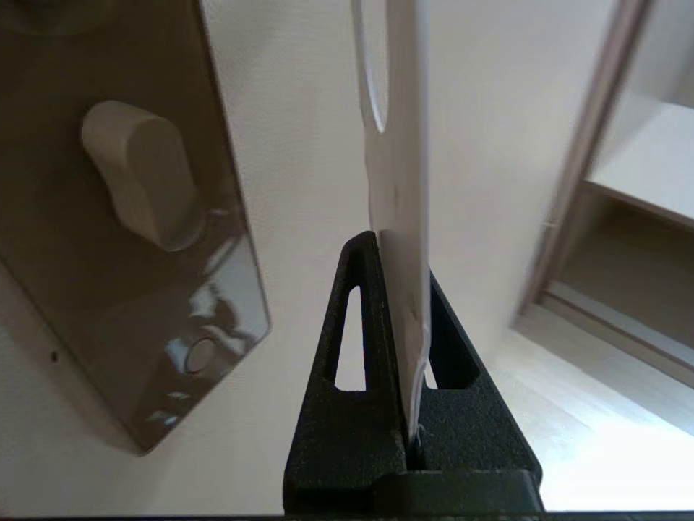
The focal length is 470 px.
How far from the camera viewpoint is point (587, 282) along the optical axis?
1.185 meters

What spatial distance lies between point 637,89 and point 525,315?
1.820 feet

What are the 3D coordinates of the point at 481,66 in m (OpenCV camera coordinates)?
(0.126, -0.182, 0.446)

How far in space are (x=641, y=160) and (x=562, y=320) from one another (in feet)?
1.357

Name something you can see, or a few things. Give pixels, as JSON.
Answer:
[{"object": "tall brown lock plate", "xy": [56, 218]}, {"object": "thumb-turn knob", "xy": [139, 174]}]

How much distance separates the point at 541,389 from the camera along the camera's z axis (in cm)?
106.6

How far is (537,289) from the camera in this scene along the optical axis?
1.101 m

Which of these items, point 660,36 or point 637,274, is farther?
point 637,274

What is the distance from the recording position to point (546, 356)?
112.1cm

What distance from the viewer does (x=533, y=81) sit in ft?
1.904

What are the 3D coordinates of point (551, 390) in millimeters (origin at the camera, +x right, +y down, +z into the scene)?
(464, 294, 1068)

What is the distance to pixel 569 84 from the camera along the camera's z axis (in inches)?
28.08

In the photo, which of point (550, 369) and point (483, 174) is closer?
point (483, 174)

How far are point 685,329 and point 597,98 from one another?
0.641 metres

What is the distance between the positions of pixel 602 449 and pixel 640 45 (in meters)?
0.783

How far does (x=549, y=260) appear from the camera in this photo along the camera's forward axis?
1.041m

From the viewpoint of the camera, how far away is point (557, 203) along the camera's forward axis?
3.152 ft

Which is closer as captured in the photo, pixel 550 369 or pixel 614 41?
pixel 614 41
